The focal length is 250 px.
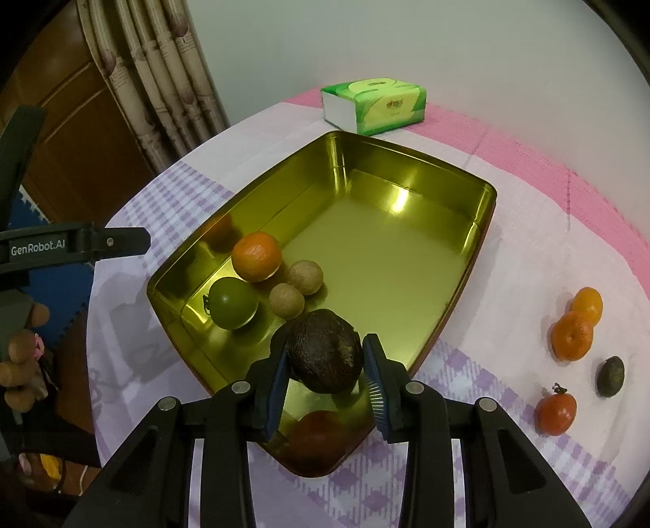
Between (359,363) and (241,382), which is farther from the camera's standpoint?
(359,363)

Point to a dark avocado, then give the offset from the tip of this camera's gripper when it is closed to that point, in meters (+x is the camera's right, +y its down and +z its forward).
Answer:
(325, 351), offset (-0.001, -0.005, -0.030)

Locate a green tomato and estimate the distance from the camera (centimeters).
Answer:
(233, 302), 15.6 centimeters

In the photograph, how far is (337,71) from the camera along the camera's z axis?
1.434ft

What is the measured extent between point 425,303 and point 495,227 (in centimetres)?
11.5

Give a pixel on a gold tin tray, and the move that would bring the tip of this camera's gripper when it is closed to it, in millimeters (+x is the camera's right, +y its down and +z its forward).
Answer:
(406, 252), offset (63, -55, 63)

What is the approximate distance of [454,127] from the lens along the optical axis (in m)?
0.308

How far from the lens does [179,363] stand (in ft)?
0.546

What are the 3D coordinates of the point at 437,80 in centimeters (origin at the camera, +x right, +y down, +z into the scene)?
(20.1, -35.2, 31.5)

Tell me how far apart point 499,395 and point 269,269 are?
18.6 cm

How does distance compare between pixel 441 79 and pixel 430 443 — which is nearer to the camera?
pixel 430 443

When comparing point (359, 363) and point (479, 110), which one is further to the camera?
point (479, 110)

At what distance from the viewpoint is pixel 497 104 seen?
268 mm

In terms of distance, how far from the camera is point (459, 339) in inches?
5.89

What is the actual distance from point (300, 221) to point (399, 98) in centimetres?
23.7

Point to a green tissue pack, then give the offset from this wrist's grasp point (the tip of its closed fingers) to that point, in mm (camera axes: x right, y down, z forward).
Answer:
(373, 105), offset (61, -257, 137)

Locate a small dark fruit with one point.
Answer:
(610, 375)

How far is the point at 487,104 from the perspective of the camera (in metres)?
0.282

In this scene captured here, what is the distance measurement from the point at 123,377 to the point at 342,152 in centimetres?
31.6

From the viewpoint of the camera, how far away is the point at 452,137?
29.2cm

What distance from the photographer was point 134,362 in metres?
0.168

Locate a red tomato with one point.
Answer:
(556, 412)

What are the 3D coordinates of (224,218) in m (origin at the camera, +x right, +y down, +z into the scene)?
(-0.082, -0.046, 0.187)
